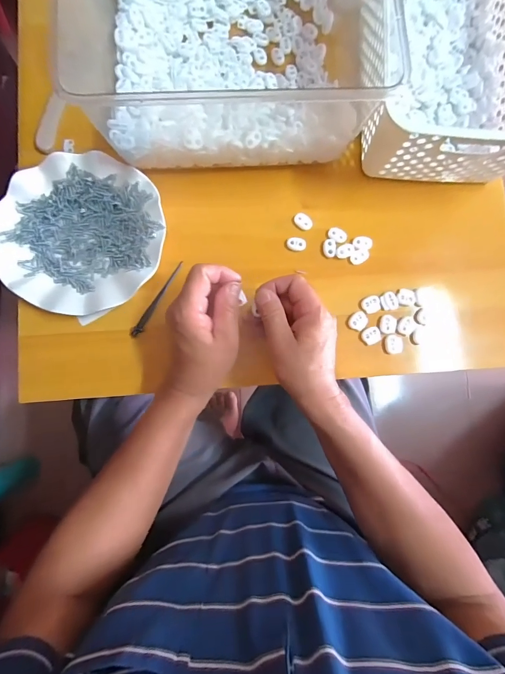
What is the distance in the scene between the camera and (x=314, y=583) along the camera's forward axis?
27.5 centimetres

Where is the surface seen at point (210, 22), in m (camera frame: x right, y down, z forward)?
(-0.053, -0.396, 0.450)

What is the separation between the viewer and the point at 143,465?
34.1 cm

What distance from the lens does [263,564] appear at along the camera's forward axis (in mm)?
302

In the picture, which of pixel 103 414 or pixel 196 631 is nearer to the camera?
pixel 196 631

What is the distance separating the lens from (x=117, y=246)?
0.41 metres

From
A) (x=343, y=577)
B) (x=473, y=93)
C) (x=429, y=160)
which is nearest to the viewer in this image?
(x=343, y=577)

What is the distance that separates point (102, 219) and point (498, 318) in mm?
510

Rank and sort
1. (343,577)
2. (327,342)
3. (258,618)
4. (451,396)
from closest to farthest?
(258,618) → (343,577) → (327,342) → (451,396)

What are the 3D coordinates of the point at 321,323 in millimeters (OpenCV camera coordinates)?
(66, -13, 341)

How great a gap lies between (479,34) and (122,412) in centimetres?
66.7

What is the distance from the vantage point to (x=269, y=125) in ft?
1.33

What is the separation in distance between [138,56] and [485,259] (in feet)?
1.63

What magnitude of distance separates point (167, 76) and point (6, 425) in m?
0.84

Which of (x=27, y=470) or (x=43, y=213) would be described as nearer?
(x=43, y=213)

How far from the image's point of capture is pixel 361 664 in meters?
0.22

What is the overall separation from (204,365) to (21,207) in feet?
0.94

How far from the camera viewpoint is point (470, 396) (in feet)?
3.07

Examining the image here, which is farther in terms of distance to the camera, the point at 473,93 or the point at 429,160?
the point at 473,93

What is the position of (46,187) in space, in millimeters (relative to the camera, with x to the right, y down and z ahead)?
(-237, -172, 411)

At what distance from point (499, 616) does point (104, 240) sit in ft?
1.69

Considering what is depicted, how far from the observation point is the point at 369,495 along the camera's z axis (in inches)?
13.02

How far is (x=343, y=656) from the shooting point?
0.718 feet
